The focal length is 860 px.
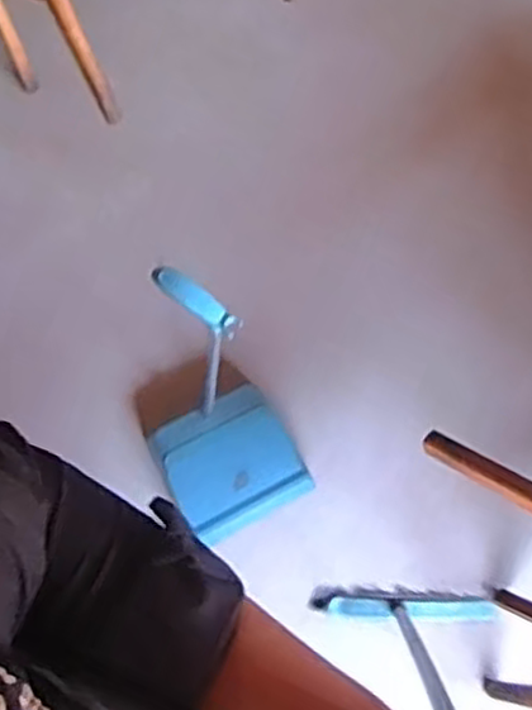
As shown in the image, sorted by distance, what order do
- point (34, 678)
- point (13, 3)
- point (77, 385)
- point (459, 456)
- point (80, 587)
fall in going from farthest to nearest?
point (77, 385) → point (13, 3) → point (459, 456) → point (80, 587) → point (34, 678)

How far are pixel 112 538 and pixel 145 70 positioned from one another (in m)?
1.732

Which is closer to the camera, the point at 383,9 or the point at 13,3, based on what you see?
the point at 13,3

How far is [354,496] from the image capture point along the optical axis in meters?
1.706

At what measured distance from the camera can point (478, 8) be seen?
6.620ft

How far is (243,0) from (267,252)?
591mm

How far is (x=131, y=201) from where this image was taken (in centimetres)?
201.0

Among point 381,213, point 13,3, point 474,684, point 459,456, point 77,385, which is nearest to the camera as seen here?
point 459,456

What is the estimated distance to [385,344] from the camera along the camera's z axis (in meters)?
2.116

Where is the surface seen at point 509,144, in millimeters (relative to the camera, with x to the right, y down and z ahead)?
(565, -488, 2018)

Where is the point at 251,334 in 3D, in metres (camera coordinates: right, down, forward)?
(-0.037, -0.052, 2.172)

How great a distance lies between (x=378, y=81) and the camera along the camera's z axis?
2093mm

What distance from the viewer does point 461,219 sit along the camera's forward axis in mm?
2073

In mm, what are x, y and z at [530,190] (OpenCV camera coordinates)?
(604, -378, 1995)

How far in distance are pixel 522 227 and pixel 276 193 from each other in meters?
0.595

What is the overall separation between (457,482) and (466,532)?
9.6cm

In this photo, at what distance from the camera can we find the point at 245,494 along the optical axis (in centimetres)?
162.3

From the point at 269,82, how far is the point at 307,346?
25.40 inches

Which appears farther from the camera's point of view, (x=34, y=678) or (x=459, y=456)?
(x=459, y=456)

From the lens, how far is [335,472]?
1.717 m

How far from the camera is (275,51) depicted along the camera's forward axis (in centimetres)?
205.0

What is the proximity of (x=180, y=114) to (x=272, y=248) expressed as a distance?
1.300 ft

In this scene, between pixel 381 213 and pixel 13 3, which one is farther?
pixel 381 213
